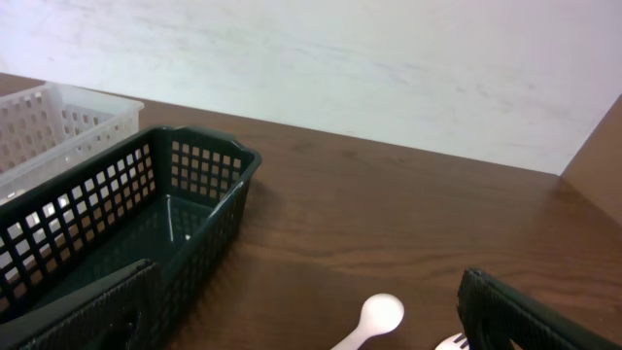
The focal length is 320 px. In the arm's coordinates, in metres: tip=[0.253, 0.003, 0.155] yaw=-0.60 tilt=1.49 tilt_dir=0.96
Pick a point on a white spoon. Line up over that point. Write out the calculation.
White spoon: pixel (383, 307)
Going straight down, the gripper lands: below the picture
Gap right in the picture ≈ 0.090 m
Gap up in the picture ≈ 0.125 m
Picture right, in the arm's axes = (cos(yaw), sin(yaw)) = (cos(-0.60), sin(-0.60)) = (0.825, -0.565)
Picture up, in the arm's axes = (-sin(yaw), cos(yaw)) = (0.565, 0.825)
Move = gap right · picture right + gap up · picture up = 0.090 · (0.825, -0.565) + 0.125 · (0.565, 0.825) = (0.145, 0.052) m
Goal = tip + move = (0.253, 0.003) + (0.145, 0.052) = (0.398, 0.055) m
Distance to move = √(0.145² + 0.052²) = 0.154 m
Lined up before moving (within 0.02 m)? 0.154 ≥ 0.02, so no
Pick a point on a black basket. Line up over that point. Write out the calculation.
Black basket: pixel (146, 203)
Going straight down, the gripper lands: below the picture
Gap right in the picture ≈ -0.162 m
Gap up in the picture ≈ 0.219 m
Picture right, in the arm's axes = (cos(yaw), sin(yaw)) = (cos(-0.60), sin(-0.60)) = (0.825, -0.565)
Picture up, in the arm's axes = (-sin(yaw), cos(yaw)) = (0.565, 0.825)
Move = gap right · picture right + gap up · picture up = -0.162 · (0.825, -0.565) + 0.219 · (0.565, 0.825) = (-0.010, 0.272) m
Goal = tip + move = (0.253, 0.003) + (-0.010, 0.272) = (0.243, 0.275) m
Distance to move = √((-0.010)² + 0.272²) = 0.272 m
Lined up before moving (within 0.02 m)? 0.272 ≥ 0.02, so no
